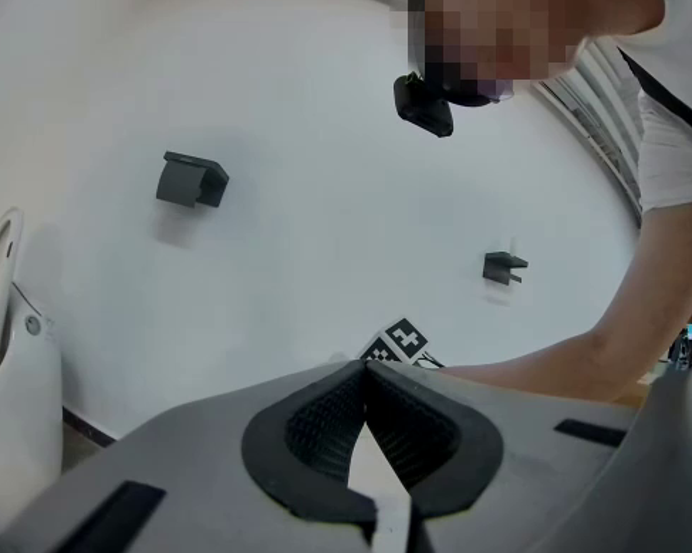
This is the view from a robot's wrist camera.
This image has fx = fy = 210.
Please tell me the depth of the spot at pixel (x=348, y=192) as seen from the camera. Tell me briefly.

Somewhere near 28 inches.

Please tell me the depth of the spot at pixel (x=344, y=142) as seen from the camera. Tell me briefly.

28 inches.

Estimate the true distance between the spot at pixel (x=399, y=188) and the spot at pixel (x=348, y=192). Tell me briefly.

I'd say 8 inches.

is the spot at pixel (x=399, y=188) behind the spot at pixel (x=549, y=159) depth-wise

Nope

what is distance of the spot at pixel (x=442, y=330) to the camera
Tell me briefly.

It's about 30 inches away.

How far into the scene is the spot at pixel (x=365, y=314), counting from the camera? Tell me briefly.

It's roughly 28 inches from the lens.

